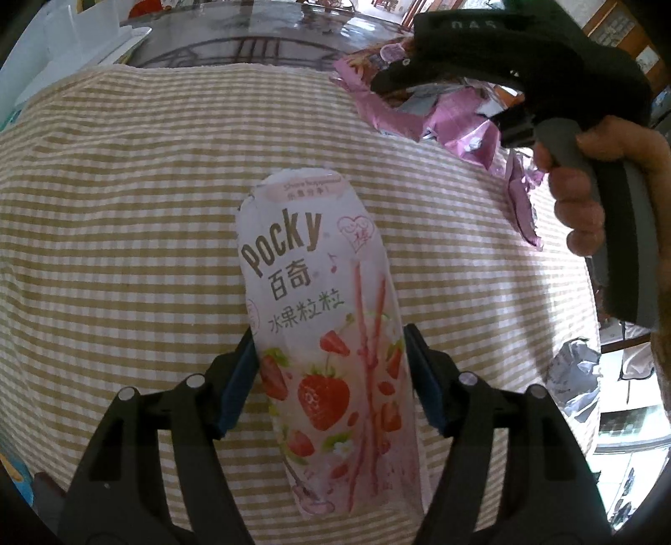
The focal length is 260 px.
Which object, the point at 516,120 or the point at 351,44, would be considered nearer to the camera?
the point at 516,120

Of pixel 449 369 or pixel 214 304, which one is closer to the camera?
pixel 449 369

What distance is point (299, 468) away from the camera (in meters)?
0.08

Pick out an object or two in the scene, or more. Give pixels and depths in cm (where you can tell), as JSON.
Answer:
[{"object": "crumpled silver wrapper", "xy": [575, 377]}, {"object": "checked cloth", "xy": [125, 209], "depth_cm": 11.7}, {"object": "Pocky packet", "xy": [323, 336], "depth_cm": 9.0}]

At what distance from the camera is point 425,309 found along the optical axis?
0.15 meters

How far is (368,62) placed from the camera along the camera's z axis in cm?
14.7

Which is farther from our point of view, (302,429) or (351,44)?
(351,44)

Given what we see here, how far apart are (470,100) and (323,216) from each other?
159 mm

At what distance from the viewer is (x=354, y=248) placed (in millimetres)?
100

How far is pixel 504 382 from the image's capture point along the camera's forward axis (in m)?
0.15

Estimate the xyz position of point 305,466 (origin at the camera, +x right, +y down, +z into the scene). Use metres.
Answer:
(-0.012, 0.082, 0.079)

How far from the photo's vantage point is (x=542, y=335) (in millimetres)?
178

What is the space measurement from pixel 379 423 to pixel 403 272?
95 millimetres

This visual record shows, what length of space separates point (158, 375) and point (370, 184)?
0.568 feet

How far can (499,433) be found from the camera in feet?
0.45

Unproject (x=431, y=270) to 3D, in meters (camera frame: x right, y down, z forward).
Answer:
(0.064, 0.005, 0.161)

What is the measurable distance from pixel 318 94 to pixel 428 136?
106mm

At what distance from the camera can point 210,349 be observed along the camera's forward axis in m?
0.11
